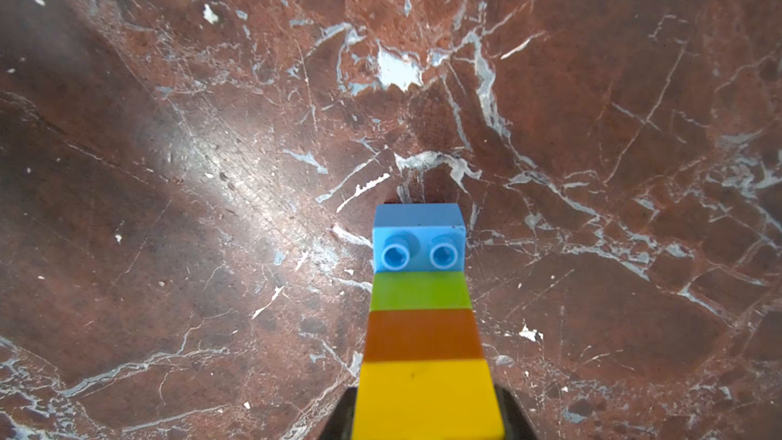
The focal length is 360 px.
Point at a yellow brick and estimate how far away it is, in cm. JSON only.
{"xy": [426, 433], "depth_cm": 7.6}
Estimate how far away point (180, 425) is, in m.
0.226
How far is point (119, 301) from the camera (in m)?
0.192
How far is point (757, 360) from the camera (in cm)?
23.1
